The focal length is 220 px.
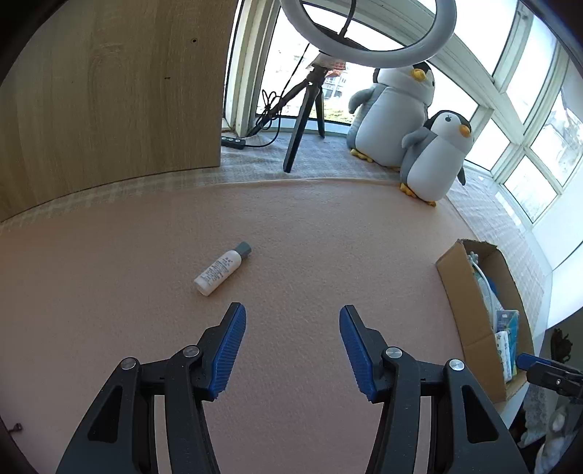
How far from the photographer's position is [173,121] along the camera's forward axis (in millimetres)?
250

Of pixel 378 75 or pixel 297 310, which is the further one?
pixel 378 75

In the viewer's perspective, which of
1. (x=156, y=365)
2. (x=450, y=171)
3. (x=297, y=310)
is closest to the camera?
(x=156, y=365)

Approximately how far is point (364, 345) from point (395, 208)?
35.2 cm

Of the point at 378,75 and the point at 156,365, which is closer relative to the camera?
the point at 156,365

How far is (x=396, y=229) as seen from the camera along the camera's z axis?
340 millimetres

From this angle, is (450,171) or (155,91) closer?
(155,91)

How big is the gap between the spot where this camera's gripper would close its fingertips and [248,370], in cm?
9.7

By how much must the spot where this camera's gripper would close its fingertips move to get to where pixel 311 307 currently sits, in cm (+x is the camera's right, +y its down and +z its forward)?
(2.0, 2.6, 10.0)

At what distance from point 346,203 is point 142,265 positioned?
11.89 inches

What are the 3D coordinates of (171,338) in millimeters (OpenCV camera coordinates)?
(-113, 84, 176)

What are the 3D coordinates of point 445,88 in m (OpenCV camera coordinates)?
(0.516, -0.542, 0.472)

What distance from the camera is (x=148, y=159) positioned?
0.272 metres

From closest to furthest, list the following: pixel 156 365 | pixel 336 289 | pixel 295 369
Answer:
pixel 156 365, pixel 295 369, pixel 336 289

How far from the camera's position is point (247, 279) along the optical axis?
232 millimetres

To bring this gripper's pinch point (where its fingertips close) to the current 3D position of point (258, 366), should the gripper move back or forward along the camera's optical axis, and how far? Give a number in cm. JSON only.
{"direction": "forward", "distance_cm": 5.2}

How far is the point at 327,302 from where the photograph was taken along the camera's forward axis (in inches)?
9.35

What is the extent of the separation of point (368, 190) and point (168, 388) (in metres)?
0.405

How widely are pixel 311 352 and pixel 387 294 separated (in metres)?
0.126

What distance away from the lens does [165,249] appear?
0.228 meters

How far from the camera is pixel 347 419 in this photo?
0.540ft

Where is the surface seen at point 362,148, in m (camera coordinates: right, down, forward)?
(0.155, -0.225, 0.450)

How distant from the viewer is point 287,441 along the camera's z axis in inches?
5.66

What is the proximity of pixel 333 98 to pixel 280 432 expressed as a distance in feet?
1.983

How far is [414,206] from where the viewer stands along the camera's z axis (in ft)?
1.319

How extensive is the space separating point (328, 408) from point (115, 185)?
414 millimetres

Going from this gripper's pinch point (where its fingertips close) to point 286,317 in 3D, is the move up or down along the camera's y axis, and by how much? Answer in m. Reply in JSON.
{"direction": "down", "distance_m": 0.033}
